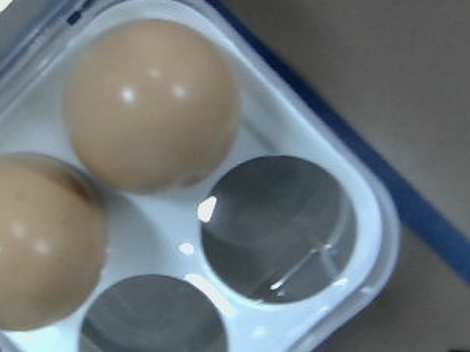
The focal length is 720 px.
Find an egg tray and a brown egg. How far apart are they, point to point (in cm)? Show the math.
Egg tray: at (185, 330), depth ≈ 20.4 cm
Brown egg: at (21, 229), depth ≈ 16.2 cm
Gap across the image ≈ 5.2 cm
Depth gap = 20.4 − 16.2 = 4.2 cm
Distance = √(gap across the image² + depth gap²) = √(5.2² + 4.2²) = 6.7 cm
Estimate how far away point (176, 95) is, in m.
0.155
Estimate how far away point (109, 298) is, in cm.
20.3
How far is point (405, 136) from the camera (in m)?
0.215
